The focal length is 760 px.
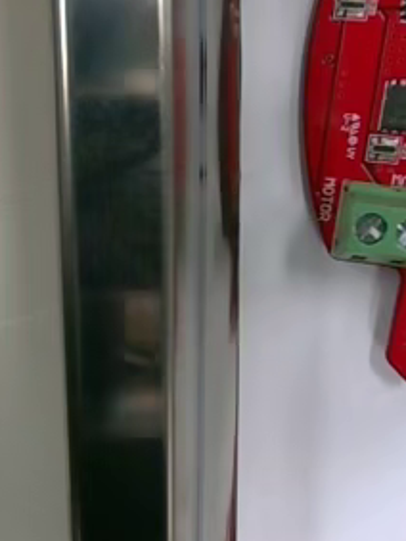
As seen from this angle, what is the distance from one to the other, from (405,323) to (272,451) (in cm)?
2.8

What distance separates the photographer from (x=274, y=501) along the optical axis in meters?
0.119

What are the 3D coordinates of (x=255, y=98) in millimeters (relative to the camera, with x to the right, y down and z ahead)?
(7, -23, 108)

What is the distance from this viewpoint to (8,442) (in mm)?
113

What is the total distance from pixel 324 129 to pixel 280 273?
2.1 cm

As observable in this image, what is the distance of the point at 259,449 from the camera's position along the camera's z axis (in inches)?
4.63

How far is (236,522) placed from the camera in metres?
0.120

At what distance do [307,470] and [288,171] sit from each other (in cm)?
4.6

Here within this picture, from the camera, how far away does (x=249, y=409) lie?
4.56 inches

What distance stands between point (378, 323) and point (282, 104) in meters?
0.035

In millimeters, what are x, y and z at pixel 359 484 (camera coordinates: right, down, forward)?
(25, 34, 120)

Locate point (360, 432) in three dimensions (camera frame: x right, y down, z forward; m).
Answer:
(0.025, 0.025, 0.119)

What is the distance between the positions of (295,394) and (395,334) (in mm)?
17

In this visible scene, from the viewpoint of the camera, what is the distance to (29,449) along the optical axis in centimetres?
11.4

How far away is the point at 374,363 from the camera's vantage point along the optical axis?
11.7 centimetres

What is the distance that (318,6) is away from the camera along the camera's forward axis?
0.346ft

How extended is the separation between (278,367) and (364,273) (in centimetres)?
1.9

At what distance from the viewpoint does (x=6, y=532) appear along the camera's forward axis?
0.115m
